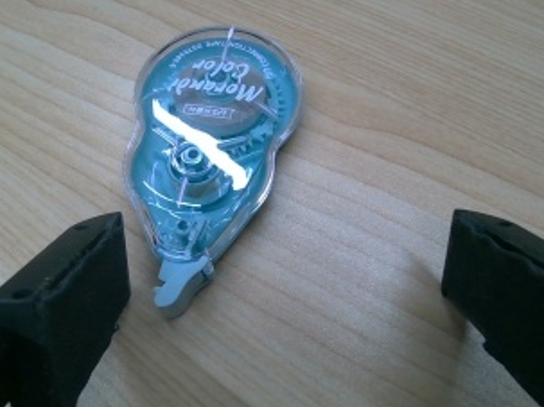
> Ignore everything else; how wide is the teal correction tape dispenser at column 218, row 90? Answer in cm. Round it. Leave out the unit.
4
